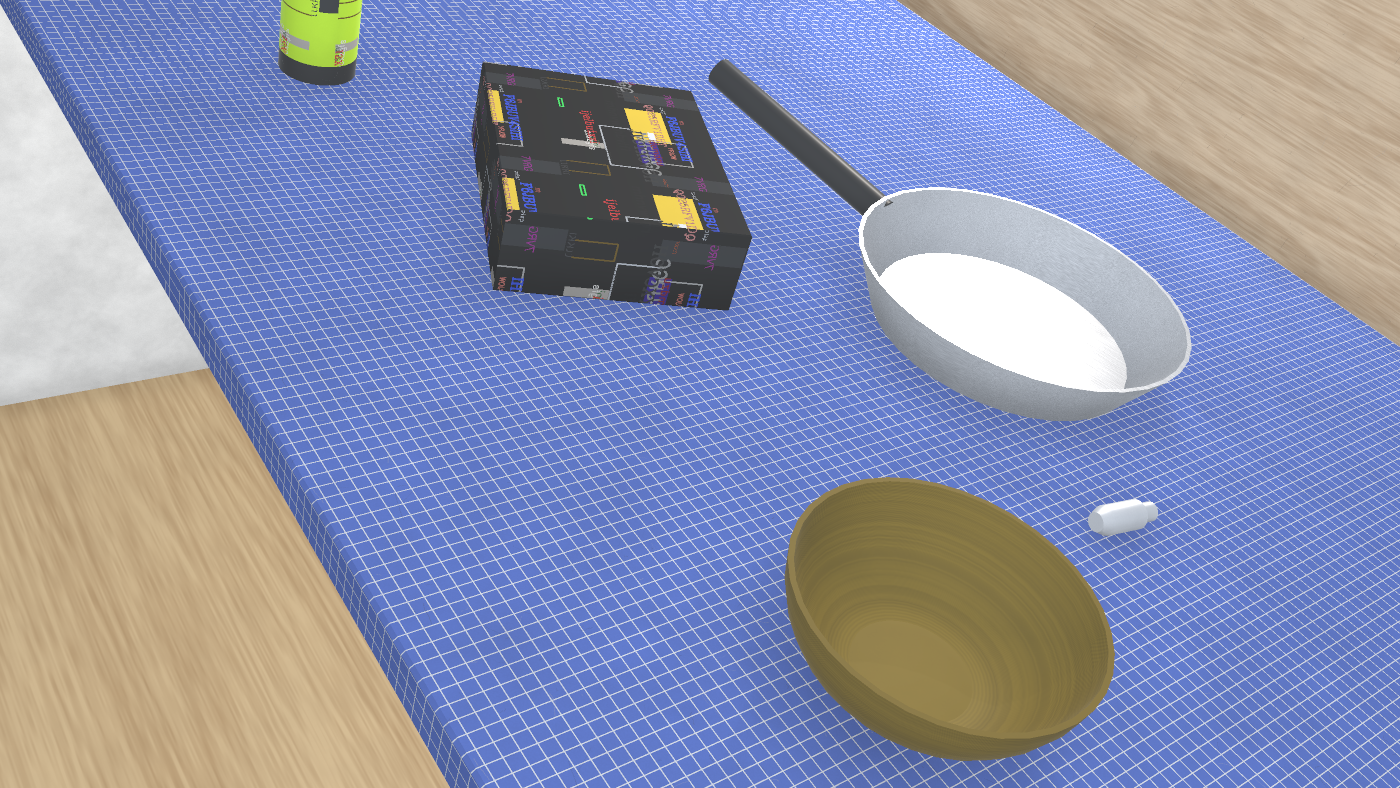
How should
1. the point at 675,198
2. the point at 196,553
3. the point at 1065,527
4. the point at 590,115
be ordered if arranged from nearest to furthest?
1. the point at 1065,527
2. the point at 675,198
3. the point at 590,115
4. the point at 196,553

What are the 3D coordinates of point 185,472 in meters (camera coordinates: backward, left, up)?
(-1.467, 0.589, -0.090)

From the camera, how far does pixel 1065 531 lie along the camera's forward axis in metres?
0.751

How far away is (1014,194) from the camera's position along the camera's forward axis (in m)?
1.096

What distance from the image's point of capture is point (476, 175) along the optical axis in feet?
2.944

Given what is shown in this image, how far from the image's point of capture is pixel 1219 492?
32.40 inches

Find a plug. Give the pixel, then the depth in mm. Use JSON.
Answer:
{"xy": [1122, 516], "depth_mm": 748}

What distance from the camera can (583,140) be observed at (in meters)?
0.850

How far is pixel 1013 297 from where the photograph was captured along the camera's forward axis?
0.946 metres

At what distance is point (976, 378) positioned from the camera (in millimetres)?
812

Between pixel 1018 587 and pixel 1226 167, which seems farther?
pixel 1226 167

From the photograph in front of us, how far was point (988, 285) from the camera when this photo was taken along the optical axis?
0.951m

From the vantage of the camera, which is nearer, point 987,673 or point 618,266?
point 987,673

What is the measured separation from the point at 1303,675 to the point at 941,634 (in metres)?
0.218

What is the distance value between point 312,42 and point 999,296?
0.531m

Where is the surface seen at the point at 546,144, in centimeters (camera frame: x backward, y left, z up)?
(-83.3, 10.0, 16.2)

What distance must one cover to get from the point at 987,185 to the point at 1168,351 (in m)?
0.272

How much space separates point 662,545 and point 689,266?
22.2 cm

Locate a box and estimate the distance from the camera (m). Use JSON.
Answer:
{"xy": [603, 191], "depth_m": 0.805}
